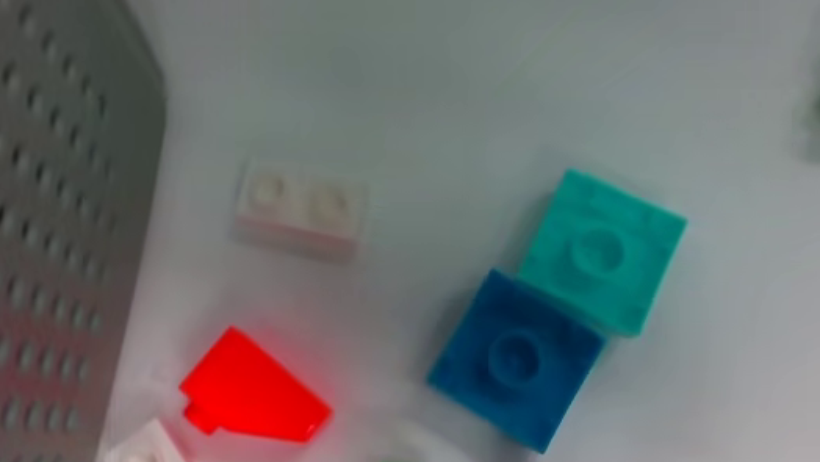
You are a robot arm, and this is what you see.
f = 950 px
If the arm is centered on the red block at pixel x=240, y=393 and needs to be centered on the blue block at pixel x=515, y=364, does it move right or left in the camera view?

right

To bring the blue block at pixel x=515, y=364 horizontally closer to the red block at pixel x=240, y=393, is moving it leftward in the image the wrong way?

no

